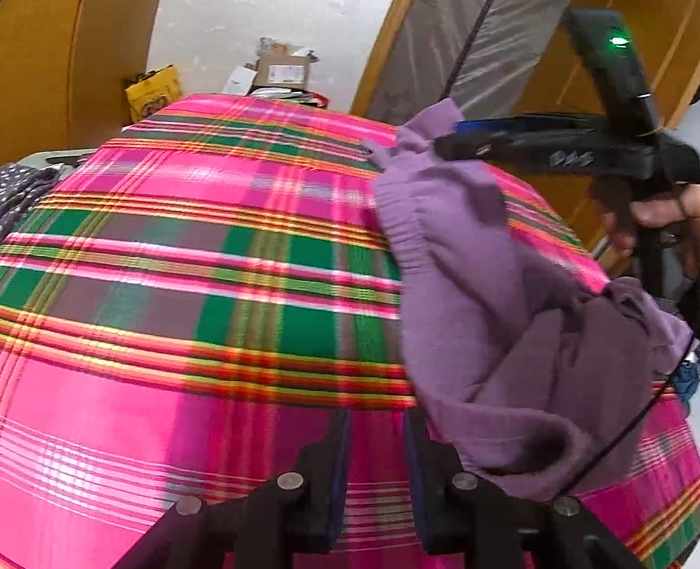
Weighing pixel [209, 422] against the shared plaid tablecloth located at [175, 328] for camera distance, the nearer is pixel [209, 422].
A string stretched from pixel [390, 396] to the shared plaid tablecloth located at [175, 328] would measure thirteen centimetres.
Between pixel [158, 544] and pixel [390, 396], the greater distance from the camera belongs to pixel [390, 396].
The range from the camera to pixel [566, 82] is one hundred seven centimetres.
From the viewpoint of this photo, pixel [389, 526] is twelve centimetres away.
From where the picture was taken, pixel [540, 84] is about one hundred twenty-nine centimetres away.
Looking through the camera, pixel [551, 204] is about one hundred ten centimetres away.
